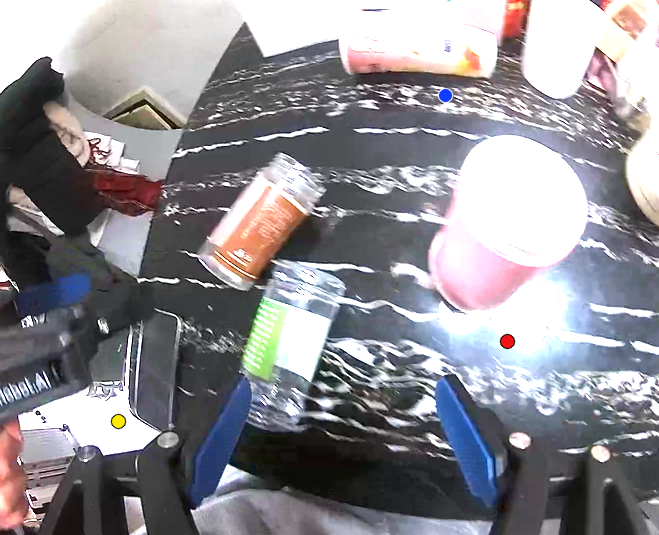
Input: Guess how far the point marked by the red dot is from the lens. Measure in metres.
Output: About 0.216 m.
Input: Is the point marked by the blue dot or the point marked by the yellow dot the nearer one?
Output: The point marked by the blue dot.
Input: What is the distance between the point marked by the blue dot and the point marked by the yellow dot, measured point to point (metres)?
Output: About 1.866 m.
